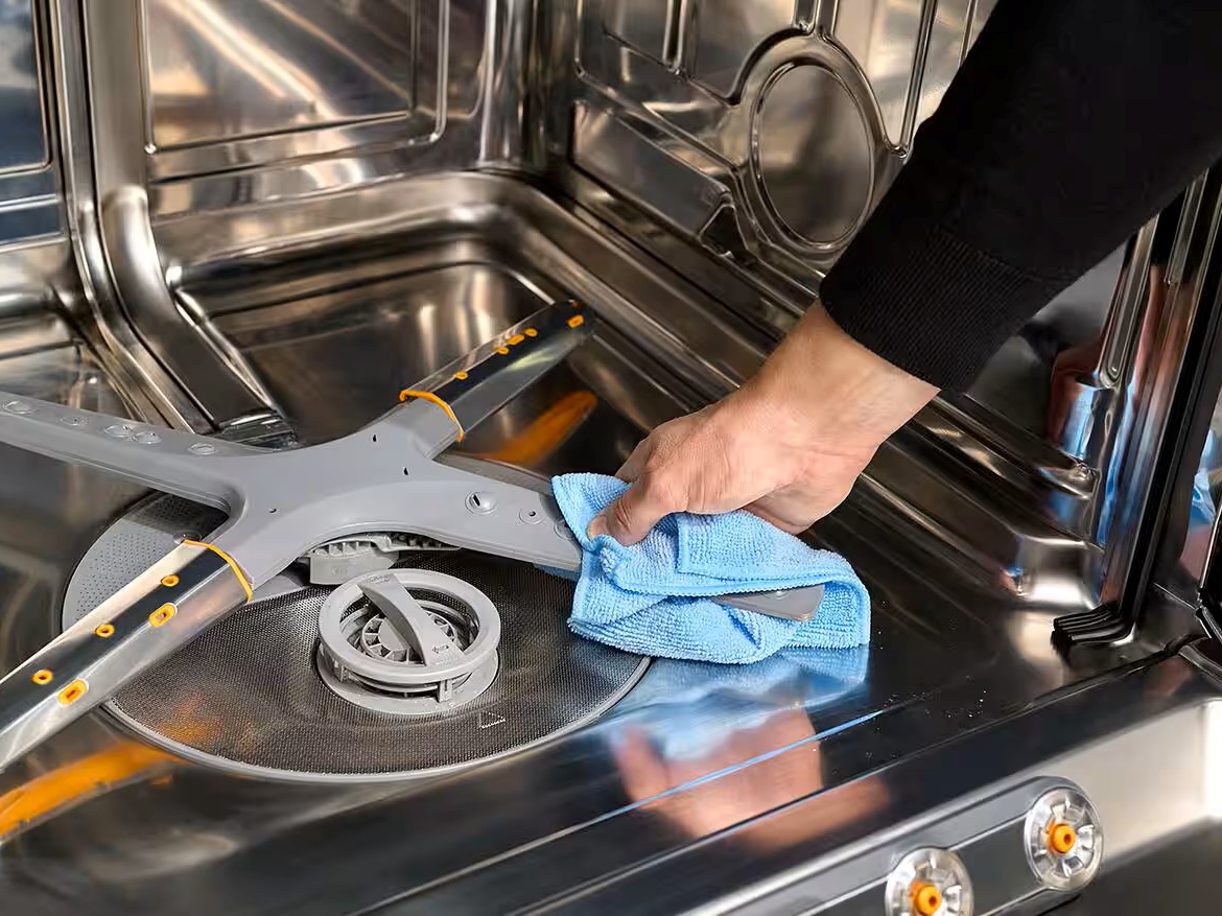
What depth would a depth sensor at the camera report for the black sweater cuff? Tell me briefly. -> Around 96.9 centimeters.
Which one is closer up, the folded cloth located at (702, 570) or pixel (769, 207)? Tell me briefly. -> Going with the folded cloth located at (702, 570).
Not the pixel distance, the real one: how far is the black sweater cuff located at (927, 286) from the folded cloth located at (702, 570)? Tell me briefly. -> Straight line: 19.8 centimeters.
